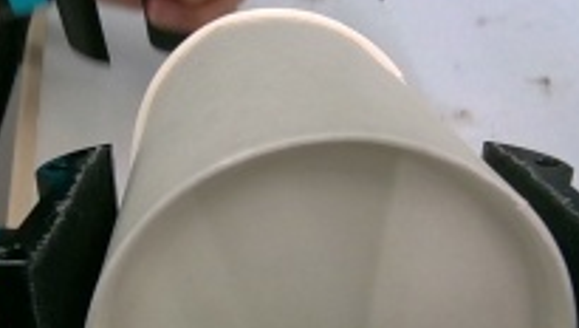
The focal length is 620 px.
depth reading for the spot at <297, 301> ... 6.8 cm.
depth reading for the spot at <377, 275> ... 6.9 cm.
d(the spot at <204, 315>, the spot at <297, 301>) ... 1.1 cm.
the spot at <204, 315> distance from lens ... 6.8 cm.
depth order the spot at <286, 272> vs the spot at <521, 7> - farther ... The spot at <521, 7>.
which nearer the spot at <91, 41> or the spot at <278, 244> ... The spot at <278, 244>.
